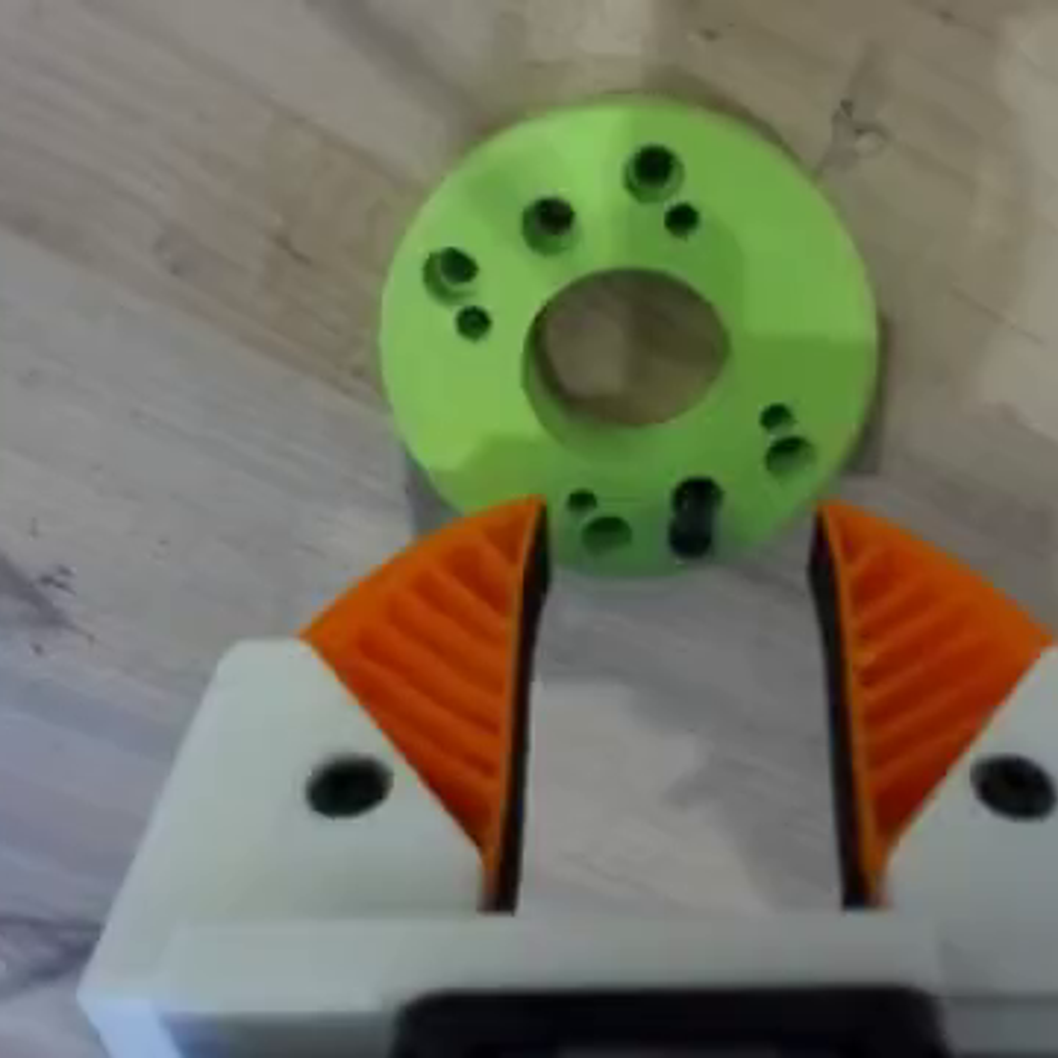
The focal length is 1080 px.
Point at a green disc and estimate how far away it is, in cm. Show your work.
Location: (630, 186)
Edge pixels: (415, 218), (851, 448)
Size in pixels = √((851 − 415)² + (448 − 218)²) = 493 px
Actual size ≈ 9.0 cm
Distance = focal length × actual size ÷ size in pixels = 1080 × 9.0 ÷ 493 = 19.7 cm
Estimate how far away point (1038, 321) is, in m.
0.213
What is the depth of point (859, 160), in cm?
20.0
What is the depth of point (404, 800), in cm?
11.6
